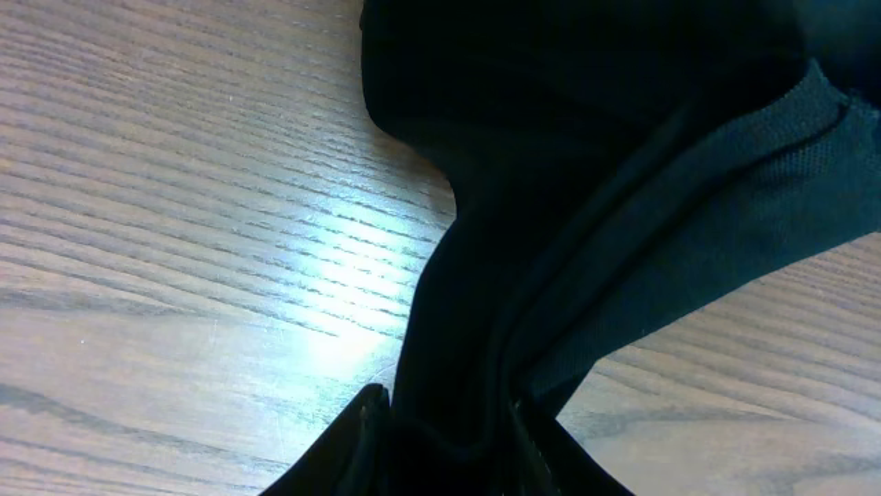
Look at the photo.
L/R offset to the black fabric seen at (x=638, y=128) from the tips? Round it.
7 centimeters right
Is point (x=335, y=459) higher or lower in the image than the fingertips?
Lower
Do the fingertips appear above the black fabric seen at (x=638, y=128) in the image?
No
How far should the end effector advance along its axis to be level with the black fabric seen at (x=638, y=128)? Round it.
About 8 centimeters
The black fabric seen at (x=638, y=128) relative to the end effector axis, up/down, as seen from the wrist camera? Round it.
4 centimeters up
